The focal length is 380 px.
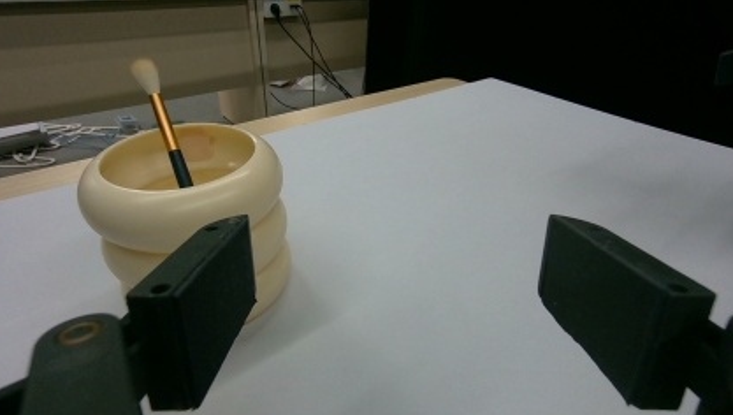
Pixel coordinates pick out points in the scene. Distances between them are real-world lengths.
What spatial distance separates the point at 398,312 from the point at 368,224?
9.6 centimetres

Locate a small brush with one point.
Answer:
[160, 120]

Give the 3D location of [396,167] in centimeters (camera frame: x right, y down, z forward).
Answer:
(3.2, -4.2, 40.8)

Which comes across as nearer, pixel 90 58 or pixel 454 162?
pixel 454 162

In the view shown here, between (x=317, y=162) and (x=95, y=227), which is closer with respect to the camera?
(x=95, y=227)

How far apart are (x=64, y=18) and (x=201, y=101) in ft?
3.470

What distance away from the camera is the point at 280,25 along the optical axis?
1548mm

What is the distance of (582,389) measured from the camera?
8.09 inches

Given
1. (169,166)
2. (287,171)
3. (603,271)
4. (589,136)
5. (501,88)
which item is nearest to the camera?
(603,271)

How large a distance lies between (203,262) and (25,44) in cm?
156.4

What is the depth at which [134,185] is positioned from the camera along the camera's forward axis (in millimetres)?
225

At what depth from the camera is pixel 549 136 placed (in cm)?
49.6

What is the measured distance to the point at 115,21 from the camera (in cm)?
125.6

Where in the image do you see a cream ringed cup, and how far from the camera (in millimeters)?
(183, 204), 173 millimeters

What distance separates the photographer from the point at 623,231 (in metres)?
0.330

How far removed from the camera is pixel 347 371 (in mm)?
208

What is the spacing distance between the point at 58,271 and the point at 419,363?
0.819 feet

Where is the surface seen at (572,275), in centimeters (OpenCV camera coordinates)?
(4.7, 1.5, 8.6)

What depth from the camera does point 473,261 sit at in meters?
0.290
